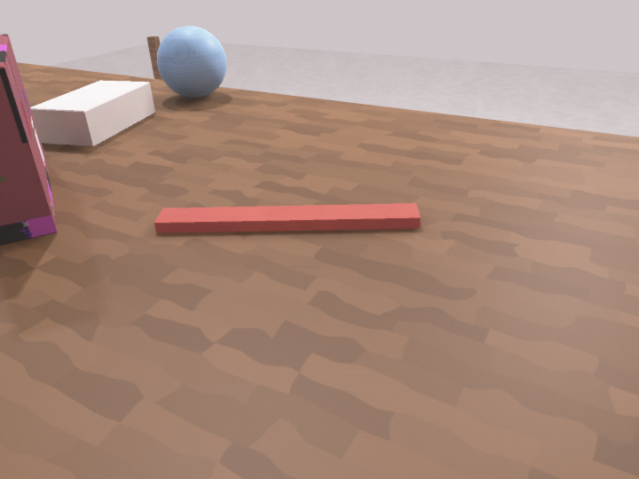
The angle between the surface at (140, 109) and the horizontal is 90 degrees.
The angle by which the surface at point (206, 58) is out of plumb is 15 degrees.
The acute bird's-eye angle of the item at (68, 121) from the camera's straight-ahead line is 16 degrees.
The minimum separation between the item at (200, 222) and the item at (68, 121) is 0.153 m.
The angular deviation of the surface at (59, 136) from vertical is 0 degrees.
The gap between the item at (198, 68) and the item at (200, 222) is 0.241 m.
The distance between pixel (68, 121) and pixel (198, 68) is 0.137 m.
